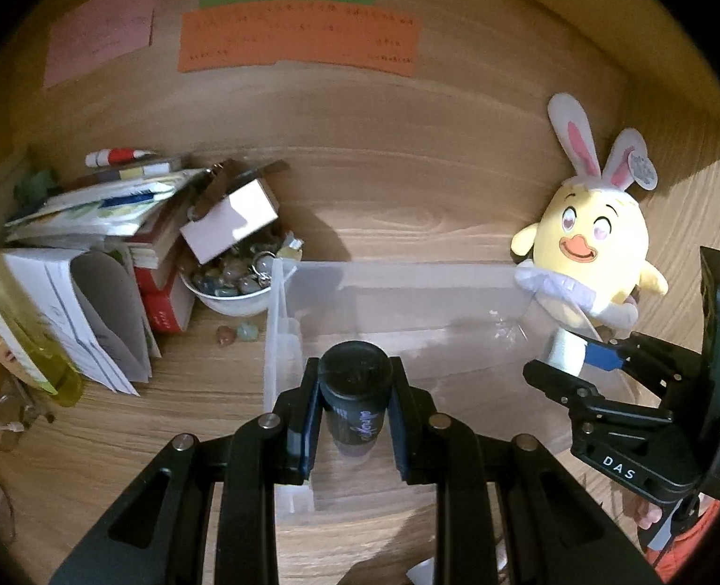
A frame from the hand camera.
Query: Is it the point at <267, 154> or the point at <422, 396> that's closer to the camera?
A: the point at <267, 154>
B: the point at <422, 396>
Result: B
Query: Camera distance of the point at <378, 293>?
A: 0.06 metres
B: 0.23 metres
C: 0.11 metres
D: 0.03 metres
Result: B
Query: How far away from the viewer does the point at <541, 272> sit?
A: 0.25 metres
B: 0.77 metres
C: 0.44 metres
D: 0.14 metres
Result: A
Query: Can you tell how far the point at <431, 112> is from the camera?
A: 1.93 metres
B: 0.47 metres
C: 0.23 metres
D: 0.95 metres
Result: C
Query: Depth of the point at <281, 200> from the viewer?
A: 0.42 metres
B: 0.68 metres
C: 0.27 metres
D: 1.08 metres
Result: C
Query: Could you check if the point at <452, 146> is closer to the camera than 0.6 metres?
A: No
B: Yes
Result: B
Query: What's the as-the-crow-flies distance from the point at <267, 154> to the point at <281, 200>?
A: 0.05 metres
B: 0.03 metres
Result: A
